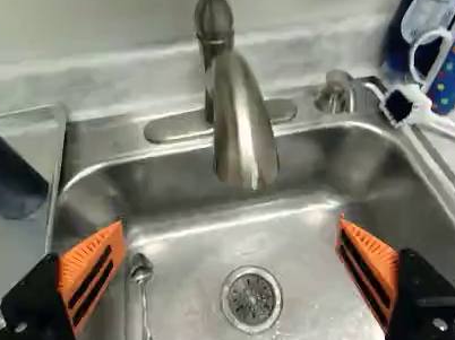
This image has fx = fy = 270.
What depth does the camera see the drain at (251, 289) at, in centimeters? About 48cm
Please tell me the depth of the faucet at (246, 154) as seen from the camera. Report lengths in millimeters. About 194mm
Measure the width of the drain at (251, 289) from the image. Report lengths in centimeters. About 10cm
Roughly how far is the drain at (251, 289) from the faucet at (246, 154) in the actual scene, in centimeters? About 37cm
